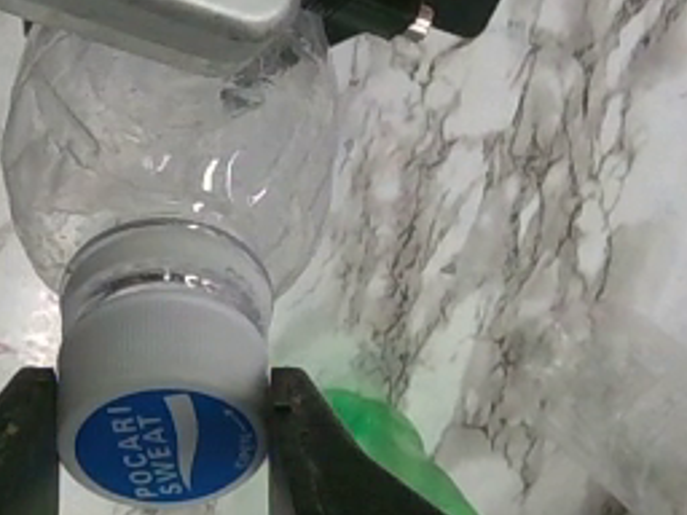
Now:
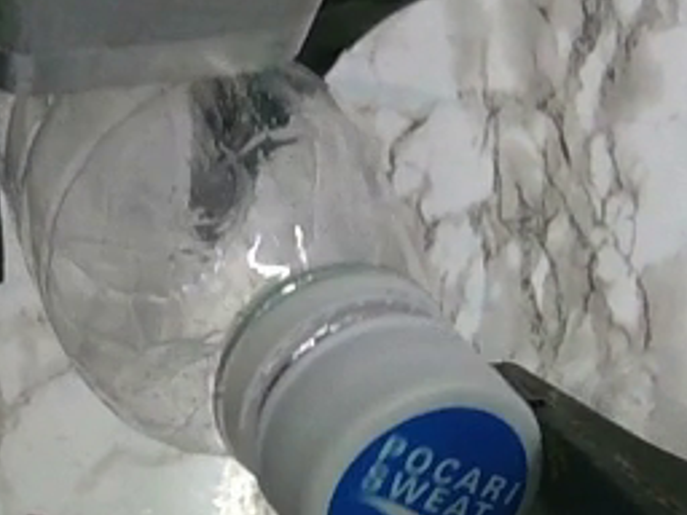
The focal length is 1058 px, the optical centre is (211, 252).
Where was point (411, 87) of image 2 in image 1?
hidden
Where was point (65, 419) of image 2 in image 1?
hidden
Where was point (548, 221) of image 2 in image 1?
[551, 164]
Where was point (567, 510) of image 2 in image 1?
on the gripper
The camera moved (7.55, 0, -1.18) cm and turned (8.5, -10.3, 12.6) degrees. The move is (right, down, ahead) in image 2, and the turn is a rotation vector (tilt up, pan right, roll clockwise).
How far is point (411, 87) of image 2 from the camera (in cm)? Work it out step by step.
Match in image 1: hidden, so can't triangulate
Depth ≈ 39.7 cm
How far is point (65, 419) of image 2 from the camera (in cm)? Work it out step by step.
Match in image 1: hidden, so can't triangulate
Depth ≈ 40.6 cm
